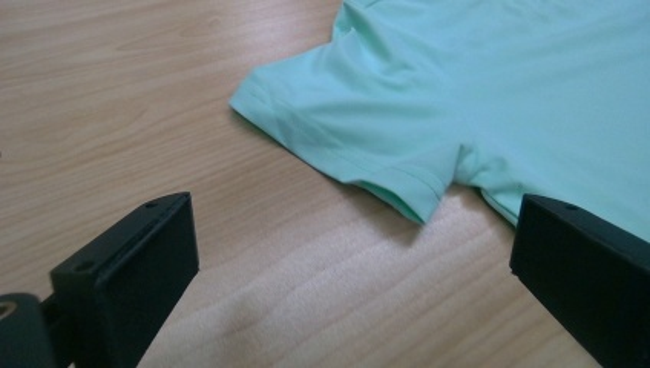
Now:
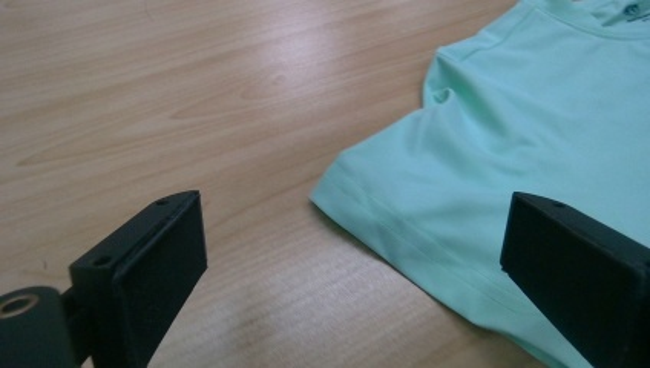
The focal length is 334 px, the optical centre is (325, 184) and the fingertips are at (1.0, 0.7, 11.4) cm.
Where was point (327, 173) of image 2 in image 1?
[241, 84]
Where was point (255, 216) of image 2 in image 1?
[183, 119]
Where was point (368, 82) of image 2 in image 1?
[291, 25]
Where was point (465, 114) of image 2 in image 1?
[363, 46]
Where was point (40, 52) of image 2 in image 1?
out of view
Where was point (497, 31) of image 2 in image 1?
out of view
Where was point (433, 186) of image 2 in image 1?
[327, 93]
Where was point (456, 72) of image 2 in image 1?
[357, 15]
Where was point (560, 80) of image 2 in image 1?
[444, 25]
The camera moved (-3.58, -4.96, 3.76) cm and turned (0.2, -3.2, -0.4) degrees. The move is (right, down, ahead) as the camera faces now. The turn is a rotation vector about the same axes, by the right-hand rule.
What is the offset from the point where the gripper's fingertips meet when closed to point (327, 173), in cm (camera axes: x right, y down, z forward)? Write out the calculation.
Match in image 1: (241, 84)
Lens distortion: small
With the camera's turn undone = (241, 84) rotated by (-0.2, 3.2, 0.4) degrees = (261, 86)
Disparity in y = 86 - 173 = -87 px
Pixels from centre = 86 - 184 = -98 px
Depth = (focal length * move down - pixels from centre * move ahead) / disparity = (334 * (-4.96) - (-98) * 3.76) / (-87) = (-1656.64 - (-368.48)) / (-87) = -1288.16 / (-87) = 14.8 cm
Right of the camera = (x - centre x) * depth / focal length = (327 - 325) * 14.8 / 334 = 0.1 cm
Down from the camera = (y - centre y) * depth / focal length = (173 - 184) * 14.8 / 334 = -0.5 cm
From the fingertips = (right, down, depth) - fingertips = (0.1, -0.5, 14.8) - (1.0, 0.7, 11.4) = (-0.9, -1.2, 3.4) cm
Is that point where the fingertips would close? no
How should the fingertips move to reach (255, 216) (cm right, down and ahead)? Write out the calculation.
Match in image 1: (183, 119)
Lens distortion: small
With the camera's turn undone = (183, 119) rotated by (-0.2, 3.2, 0.4) degrees = (205, 121)
Disparity in y = 121 - 216 = -95 px
Pixels from centre = 121 - 184 = -63 px
Depth = (focal length * move down - pixels from centre * move ahead) / disparity = (334 * (-4.96) - (-63) * 3.76) / (-95) = (-1656.64 - (-236.88)) / (-95) = -1419.76 / (-95) = 14.9 cm
Right of the camera = (x - centre x) * depth / focal length = (255 - 325) * 14.9 / 334 = -3.1 cm
Down from the camera = (y - centre y) * depth / focal length = (216 - 184) * 14.9 / 334 = 1.4 cm
From the fingertips = (right, down, depth) - fingertips = (-3.1, 1.4, 14.9) - (1.0, 0.7, 11.4) = (-4.1, 0.7, 3.5) cm
Is that point where the fingertips would close? no
